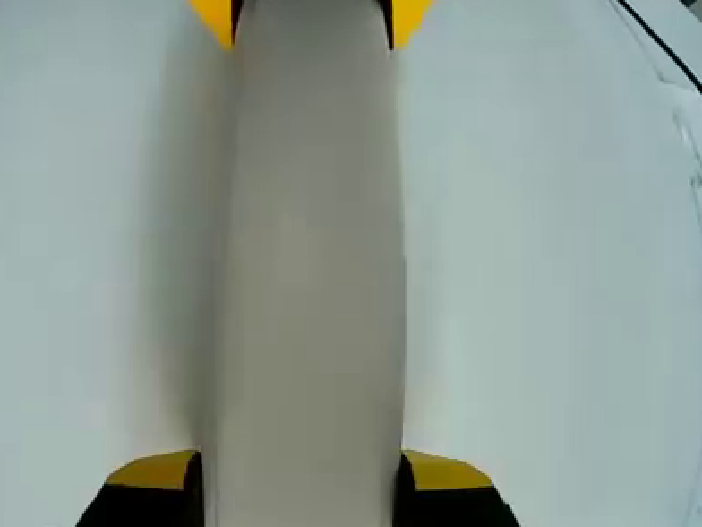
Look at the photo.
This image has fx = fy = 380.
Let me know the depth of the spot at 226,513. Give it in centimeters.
I'd say 7.8 centimeters.

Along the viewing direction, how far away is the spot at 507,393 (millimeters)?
Close to 133 millimeters.

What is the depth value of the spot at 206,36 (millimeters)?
Roughly 145 millimeters from the viewpoint.

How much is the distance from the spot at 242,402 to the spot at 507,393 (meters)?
~0.102 meters

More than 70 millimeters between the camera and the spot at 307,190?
Yes.

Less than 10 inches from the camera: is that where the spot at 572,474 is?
Yes.

